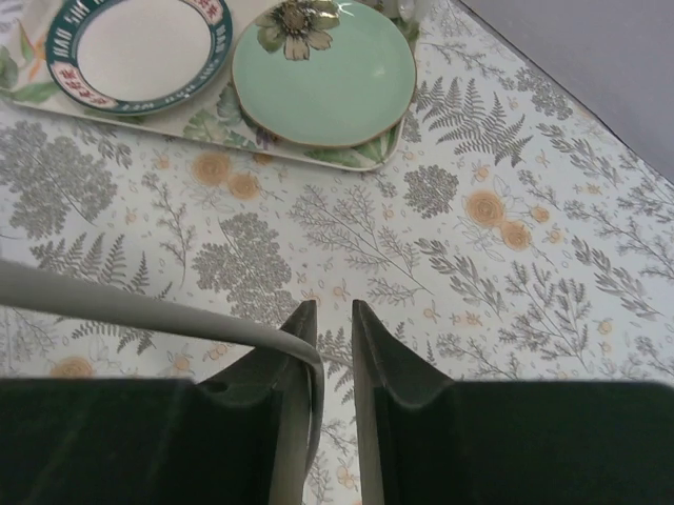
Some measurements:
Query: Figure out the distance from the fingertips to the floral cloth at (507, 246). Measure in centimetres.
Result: Approx. 32.1cm
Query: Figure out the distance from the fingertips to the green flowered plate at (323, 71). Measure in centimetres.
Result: Approx. 38.1cm
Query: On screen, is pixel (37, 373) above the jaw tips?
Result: No
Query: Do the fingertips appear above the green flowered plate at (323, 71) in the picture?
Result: No
